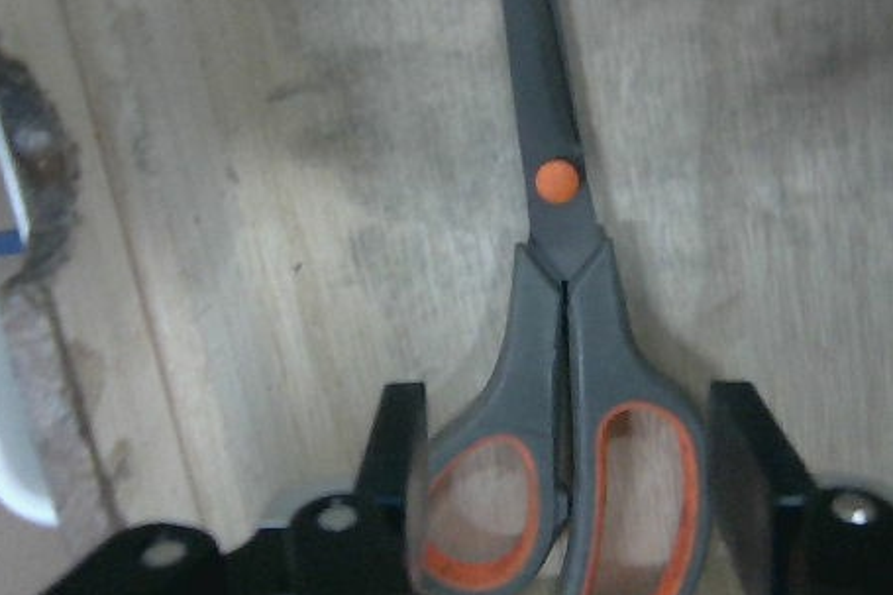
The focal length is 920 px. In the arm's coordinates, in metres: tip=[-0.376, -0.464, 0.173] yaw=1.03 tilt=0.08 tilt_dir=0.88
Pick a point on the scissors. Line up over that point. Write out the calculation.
Scissors: pixel (572, 378)
Spot straight below the gripper: (542, 314)
Error right in the picture ≈ 0.007 m
Error up in the picture ≈ -0.015 m
Picture right, in the arm's axes = (cos(yaw), sin(yaw)) = (cos(1.03), sin(1.03)) = (0.515, 0.857)
Picture up, in the arm's axes = (-sin(yaw), cos(yaw)) = (-0.857, 0.515)
Move = error right × picture right + error up × picture up = 0.007 × (0.515, 0.857) + (-0.015) × (-0.857, 0.515) = (0.016, -0.002) m
Target = tip + move = (-0.376, -0.464) + (0.016, -0.002) = (-0.360, -0.466) m
Distance to move = √(0.016² + (-0.002)²) = 0.016 m
Lined up before moving (within 0.02 m)? 0.016 < 0.02, so yes
